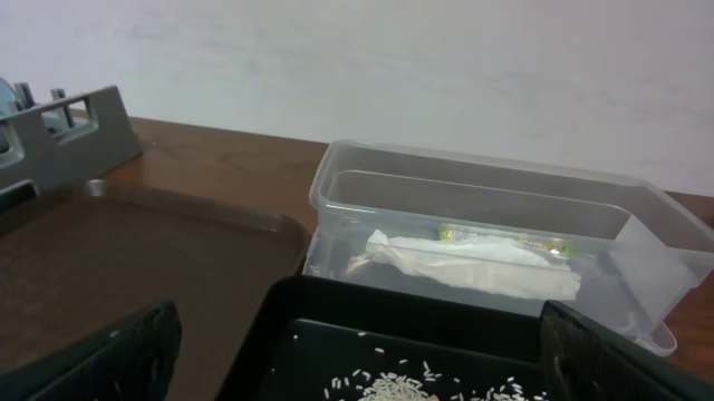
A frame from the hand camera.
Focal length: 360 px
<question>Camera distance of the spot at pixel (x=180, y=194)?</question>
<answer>0.422 m</answer>
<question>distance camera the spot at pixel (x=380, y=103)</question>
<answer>0.580 m</answer>
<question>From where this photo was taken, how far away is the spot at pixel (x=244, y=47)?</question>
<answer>0.563 m</answer>
